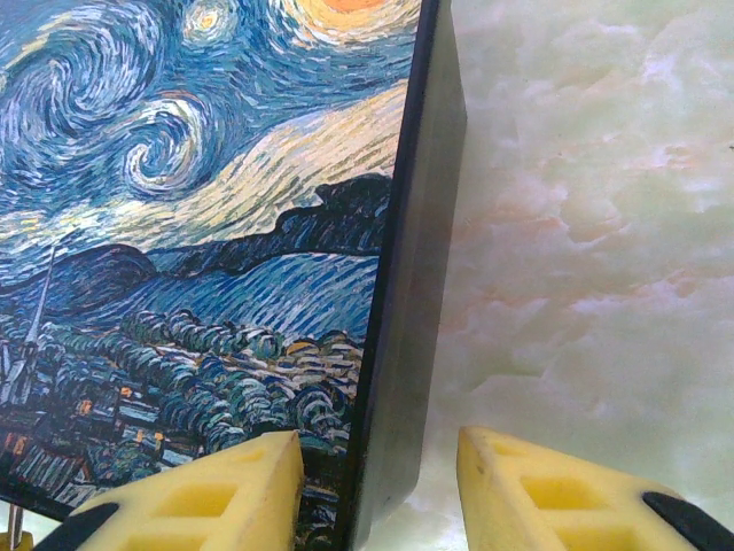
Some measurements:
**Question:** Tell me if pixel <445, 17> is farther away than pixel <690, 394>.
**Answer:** no

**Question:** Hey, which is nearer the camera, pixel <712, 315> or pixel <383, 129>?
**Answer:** pixel <383, 129>

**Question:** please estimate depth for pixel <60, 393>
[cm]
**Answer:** 12.0 centimetres

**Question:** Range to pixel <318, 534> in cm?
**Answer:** 9.0 centimetres

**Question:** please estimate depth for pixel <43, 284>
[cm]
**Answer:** 13.2 centimetres

